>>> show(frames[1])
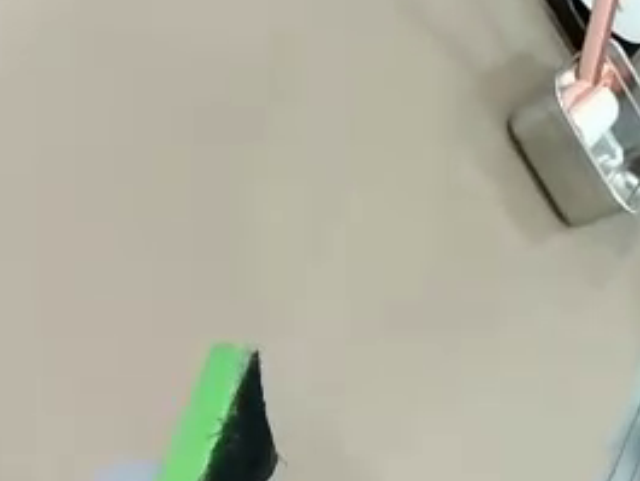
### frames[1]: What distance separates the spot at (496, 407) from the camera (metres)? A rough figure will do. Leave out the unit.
0.53

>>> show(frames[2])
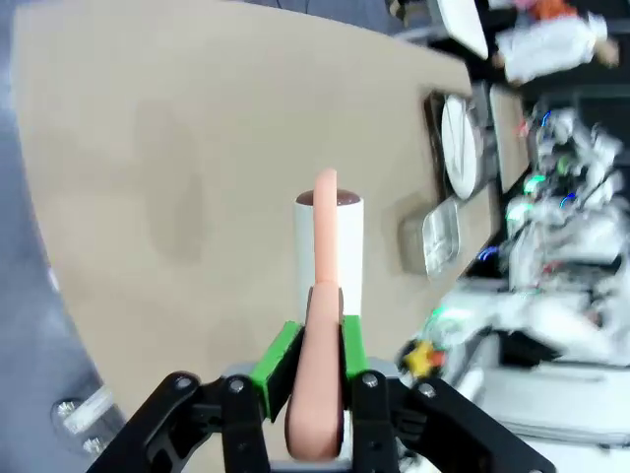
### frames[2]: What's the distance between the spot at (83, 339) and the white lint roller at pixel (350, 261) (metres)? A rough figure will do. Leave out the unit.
0.24

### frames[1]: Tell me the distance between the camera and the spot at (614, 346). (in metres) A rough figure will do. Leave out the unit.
0.66

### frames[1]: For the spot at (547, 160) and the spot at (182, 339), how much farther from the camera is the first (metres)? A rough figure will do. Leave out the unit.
0.25

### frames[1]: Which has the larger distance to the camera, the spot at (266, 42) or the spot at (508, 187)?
spot at (508, 187)

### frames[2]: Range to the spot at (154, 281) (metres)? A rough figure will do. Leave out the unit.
0.31

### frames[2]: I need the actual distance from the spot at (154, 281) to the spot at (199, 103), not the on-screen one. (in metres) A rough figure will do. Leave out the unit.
0.18

